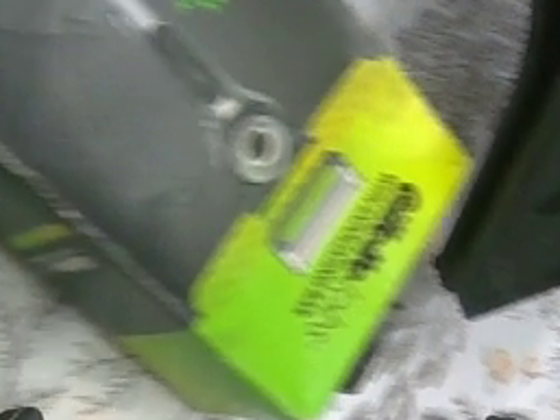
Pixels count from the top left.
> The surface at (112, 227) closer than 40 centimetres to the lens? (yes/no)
Yes.
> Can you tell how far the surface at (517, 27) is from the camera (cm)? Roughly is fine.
36
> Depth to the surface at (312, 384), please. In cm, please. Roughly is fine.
22
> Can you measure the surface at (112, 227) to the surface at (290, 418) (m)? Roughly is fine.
0.07
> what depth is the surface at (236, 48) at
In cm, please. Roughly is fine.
22
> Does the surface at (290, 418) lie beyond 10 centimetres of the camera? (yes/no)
Yes.
